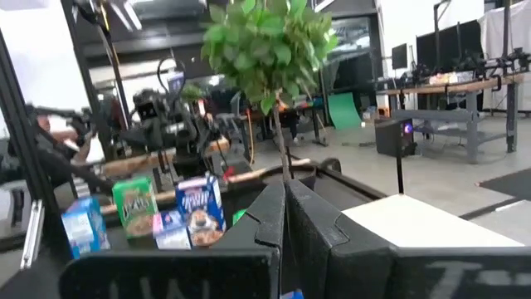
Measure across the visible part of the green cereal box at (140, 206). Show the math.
Physical size ≈ 8.7 cm
Opposite edges: (118, 212), (155, 203)
Size in the image = √((155 − 118)² + (212 − 203)²) = 38 px
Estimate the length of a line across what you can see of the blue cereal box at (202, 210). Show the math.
Physical size ≈ 7.5 cm
Opposite edges: (181, 214), (221, 207)
Size in the image = √((221 − 181)² + (214 − 207)²) = 41 px
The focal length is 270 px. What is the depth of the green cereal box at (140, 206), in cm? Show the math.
Distance from the camera = focal length × physical size ÷ size in the image = 270 × 8.7 ÷ 38 = 61.8 cm
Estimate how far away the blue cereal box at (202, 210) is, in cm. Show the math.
Distance from the camera = focal length × physical size ÷ size in the image = 270 × 7.5 ÷ 41 = 49.4 cm
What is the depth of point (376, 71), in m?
4.704
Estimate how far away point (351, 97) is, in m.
4.390
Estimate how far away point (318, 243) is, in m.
0.066
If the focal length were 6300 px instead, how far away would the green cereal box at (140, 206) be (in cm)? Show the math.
Distance from the camera = focal length × physical size ÷ size in the image = 6300 × 8.7 ÷ 38 = 1442.4 cm
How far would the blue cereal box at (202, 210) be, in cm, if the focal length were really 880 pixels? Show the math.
Distance from the camera = focal length × physical size ÷ size in the image = 880 × 7.5 ÷ 41 = 161.0 cm
